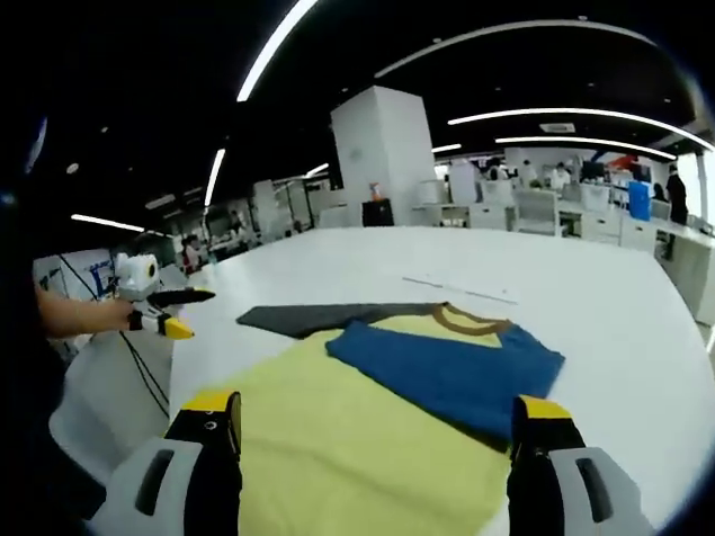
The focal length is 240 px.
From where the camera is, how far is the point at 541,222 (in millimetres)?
1637

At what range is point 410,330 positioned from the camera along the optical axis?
348mm

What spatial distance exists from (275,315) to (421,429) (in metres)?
0.41

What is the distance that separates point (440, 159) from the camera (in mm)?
5754

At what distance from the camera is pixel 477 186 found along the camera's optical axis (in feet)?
7.26

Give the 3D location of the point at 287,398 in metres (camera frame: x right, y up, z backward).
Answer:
(-0.091, -0.162, -0.260)

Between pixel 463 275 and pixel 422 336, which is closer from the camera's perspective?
pixel 422 336

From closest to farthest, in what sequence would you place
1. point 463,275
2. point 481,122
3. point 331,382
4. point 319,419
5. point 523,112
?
point 319,419
point 331,382
point 463,275
point 523,112
point 481,122

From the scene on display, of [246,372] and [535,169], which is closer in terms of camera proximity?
[246,372]

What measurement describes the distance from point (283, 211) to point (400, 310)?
610.0 cm

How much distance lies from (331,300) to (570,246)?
78.3 centimetres

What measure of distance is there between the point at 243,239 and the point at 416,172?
4.07 metres

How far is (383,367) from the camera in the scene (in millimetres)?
281

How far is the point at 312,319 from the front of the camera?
454 millimetres

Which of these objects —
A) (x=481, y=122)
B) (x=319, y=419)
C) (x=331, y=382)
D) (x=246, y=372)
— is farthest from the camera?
(x=481, y=122)

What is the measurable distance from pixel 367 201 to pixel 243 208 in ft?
12.55

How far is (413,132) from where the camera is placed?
297.2 centimetres

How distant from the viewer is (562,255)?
0.51m

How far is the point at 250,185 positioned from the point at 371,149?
396.6cm

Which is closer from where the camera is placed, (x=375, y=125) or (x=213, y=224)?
(x=375, y=125)

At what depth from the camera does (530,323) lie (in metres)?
0.29

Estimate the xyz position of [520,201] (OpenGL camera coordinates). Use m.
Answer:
(1.466, 0.647, -1.747)

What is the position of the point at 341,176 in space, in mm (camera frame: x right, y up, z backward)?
(-254, 1424, -3503)
